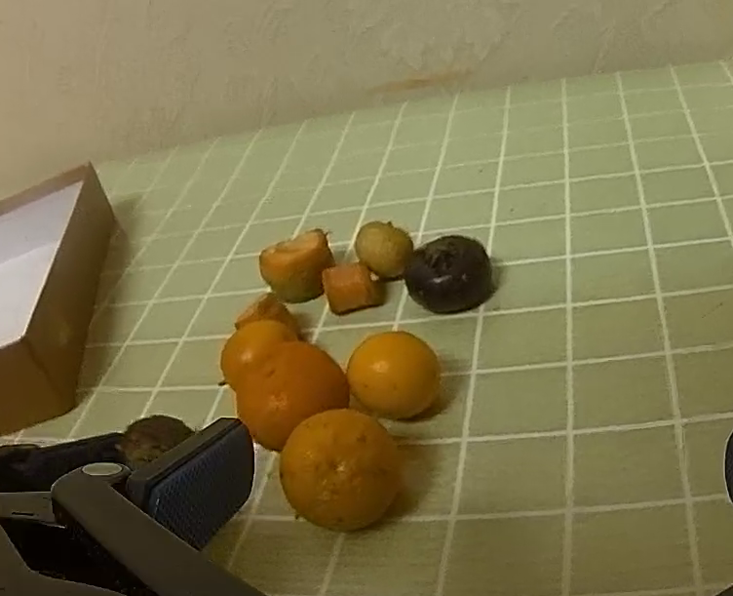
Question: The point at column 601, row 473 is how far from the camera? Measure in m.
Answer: 0.229 m

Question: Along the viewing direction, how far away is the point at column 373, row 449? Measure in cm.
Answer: 22.9 cm

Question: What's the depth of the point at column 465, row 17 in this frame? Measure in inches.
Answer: 19.6 in

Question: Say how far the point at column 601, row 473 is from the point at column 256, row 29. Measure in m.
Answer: 0.438 m

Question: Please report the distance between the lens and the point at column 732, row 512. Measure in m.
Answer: 0.197 m

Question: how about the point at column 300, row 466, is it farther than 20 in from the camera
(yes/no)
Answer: no

